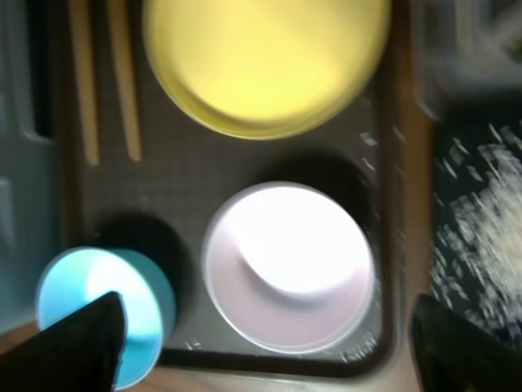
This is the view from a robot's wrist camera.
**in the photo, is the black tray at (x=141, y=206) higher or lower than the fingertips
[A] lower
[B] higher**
[B] higher

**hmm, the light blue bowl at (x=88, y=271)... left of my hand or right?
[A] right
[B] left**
[B] left

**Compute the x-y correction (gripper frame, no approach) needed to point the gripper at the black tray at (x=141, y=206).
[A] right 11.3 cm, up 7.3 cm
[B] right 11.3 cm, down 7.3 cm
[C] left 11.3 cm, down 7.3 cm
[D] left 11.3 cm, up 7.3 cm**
[C] left 11.3 cm, down 7.3 cm

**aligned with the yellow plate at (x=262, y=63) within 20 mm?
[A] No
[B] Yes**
[A] No

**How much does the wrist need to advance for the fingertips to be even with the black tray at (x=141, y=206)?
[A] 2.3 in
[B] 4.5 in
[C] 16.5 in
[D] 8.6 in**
[D] 8.6 in

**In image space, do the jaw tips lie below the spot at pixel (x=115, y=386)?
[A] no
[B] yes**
[A] no

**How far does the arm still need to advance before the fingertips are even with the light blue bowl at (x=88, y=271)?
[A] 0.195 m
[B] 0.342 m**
[A] 0.195 m

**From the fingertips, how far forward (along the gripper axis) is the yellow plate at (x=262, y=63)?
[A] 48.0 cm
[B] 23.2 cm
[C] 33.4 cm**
[B] 23.2 cm

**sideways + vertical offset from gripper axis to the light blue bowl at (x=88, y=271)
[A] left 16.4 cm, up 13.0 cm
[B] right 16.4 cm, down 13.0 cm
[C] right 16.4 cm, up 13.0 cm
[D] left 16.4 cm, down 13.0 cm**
[D] left 16.4 cm, down 13.0 cm

